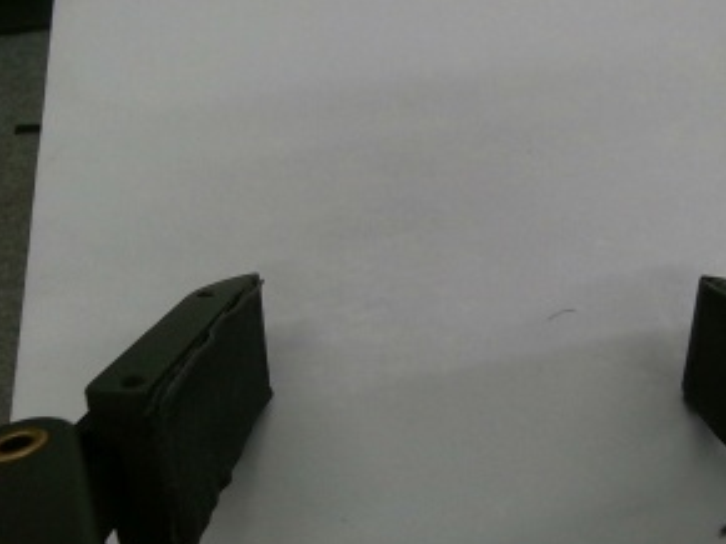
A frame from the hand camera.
Depth reading at the point at x=130, y=285?
Options: 25.6 cm | 11.9 cm
Answer:
11.9 cm
Would you say the point at x=318, y=73 sits under 9 cm away from the camera?
Options: No | Yes
Answer:
No
Kindly provide the distance between the point at x=467, y=298 and the point at x=392, y=412.
Answer:
2.7 cm
What distance separates the point at x=71, y=78 from the camera?
Options: 29.6 cm | 127.4 cm | 61.4 cm | 14.3 cm
Answer:
14.3 cm
What's nearer the camera in this picture, the point at x=392, y=412 or the point at x=310, y=173?
Options: the point at x=392, y=412 | the point at x=310, y=173
Answer:
the point at x=392, y=412
